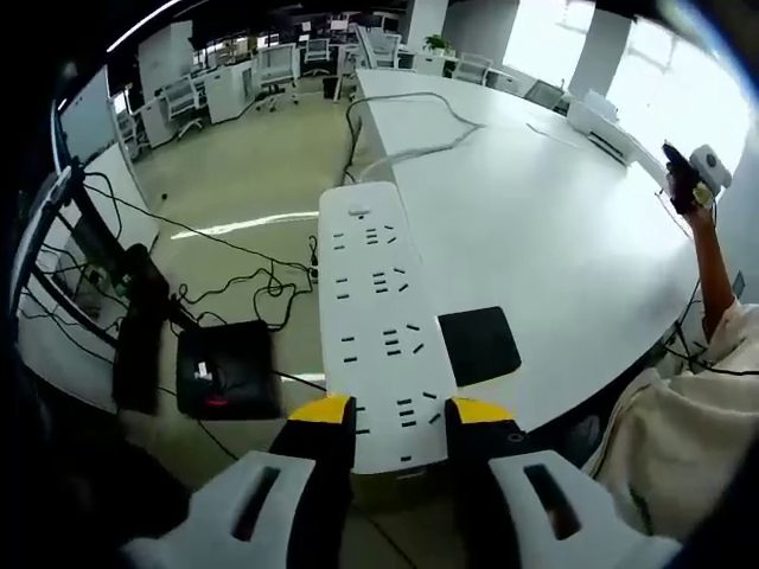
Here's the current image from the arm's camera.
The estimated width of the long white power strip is 7 centimeters.
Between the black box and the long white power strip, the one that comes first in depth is the long white power strip.
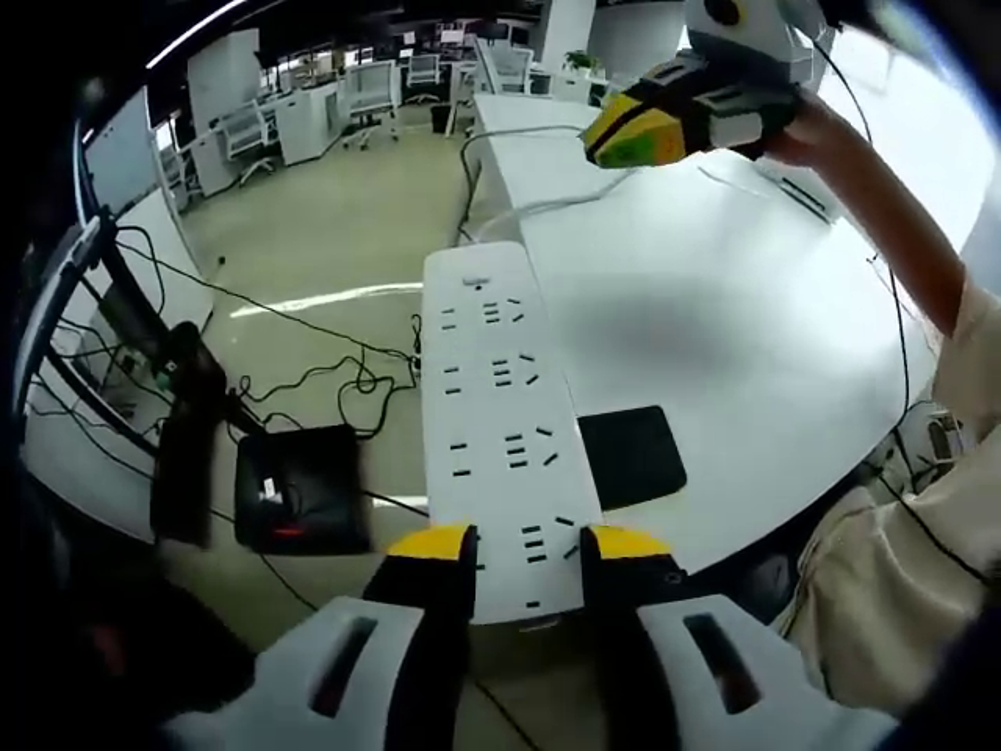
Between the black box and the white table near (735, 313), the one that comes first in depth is the white table.
